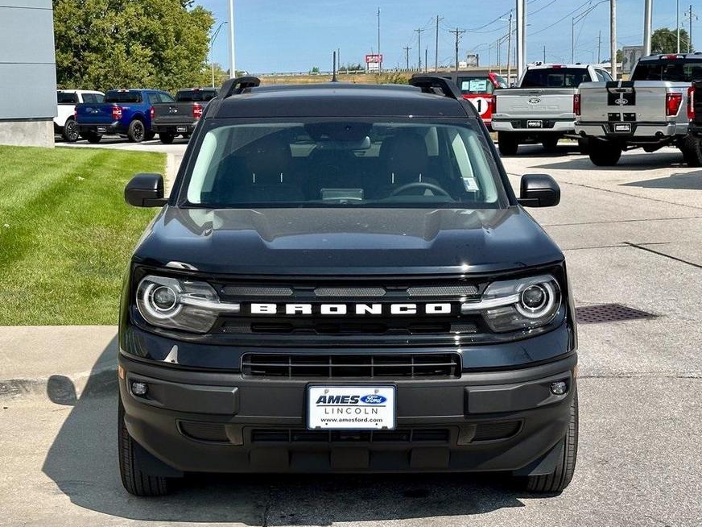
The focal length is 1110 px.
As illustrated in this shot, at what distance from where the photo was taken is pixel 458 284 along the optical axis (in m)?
4.15

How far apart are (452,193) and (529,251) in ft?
3.69

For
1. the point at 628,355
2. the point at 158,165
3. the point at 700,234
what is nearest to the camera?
the point at 628,355

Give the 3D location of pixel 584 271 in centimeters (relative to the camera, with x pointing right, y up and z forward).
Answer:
(222, -8, 1059)

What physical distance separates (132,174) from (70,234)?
6.38 meters

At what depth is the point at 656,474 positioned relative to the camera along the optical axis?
500 centimetres

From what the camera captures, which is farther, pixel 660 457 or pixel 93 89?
pixel 93 89

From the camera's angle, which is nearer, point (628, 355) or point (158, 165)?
point (628, 355)

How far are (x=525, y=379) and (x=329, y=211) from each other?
132 cm

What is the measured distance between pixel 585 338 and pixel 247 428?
13.9ft

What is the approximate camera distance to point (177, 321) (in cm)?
421

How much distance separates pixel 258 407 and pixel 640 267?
24.5ft

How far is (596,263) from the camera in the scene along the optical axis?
11.1 m

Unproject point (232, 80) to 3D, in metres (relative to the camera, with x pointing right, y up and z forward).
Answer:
(-0.68, 1.05, 6.39)

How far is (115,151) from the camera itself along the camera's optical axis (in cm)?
2475

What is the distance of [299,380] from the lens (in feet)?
13.4

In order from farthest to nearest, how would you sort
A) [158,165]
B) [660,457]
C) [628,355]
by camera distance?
[158,165] > [628,355] > [660,457]

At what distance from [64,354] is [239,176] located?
1.99 m

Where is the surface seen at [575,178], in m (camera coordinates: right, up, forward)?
(4.14, 1.57, 20.58)

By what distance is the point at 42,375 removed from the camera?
249 inches

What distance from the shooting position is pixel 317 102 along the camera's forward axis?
5.86 metres

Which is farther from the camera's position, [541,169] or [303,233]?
[541,169]

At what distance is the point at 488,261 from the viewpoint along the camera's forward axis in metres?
4.21
